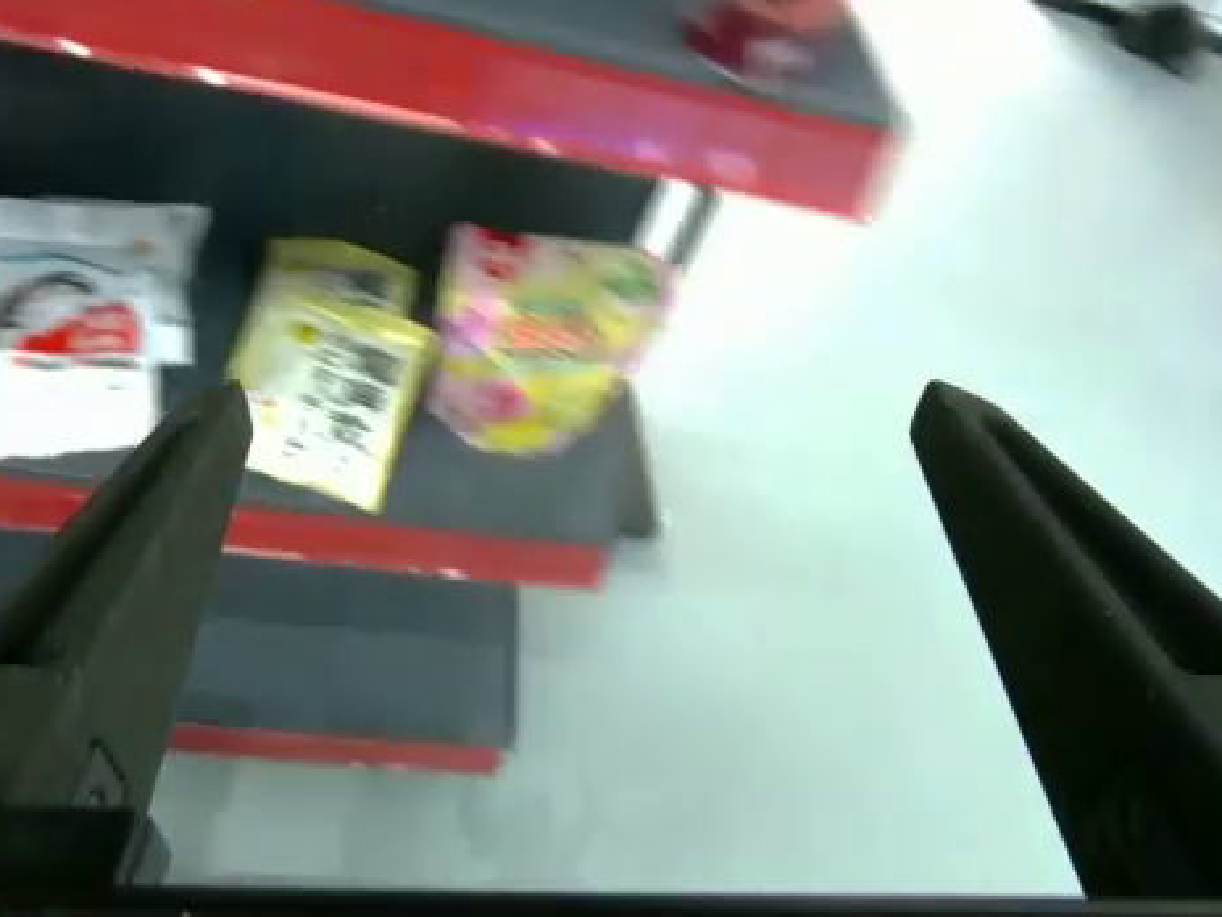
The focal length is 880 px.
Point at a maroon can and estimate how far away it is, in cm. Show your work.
Location: (767, 11)
Edges: (686, 28), (836, 28)
Size in pixels = 836 − 686 = 150 px
Actual size ≈ 6.3 cm
Depth = focal length × actual size ÷ size in pixels = 880 × 6.3 ÷ 150 = 37.0 cm
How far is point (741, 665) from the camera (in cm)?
127.1
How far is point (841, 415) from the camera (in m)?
1.60
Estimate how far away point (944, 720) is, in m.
1.31
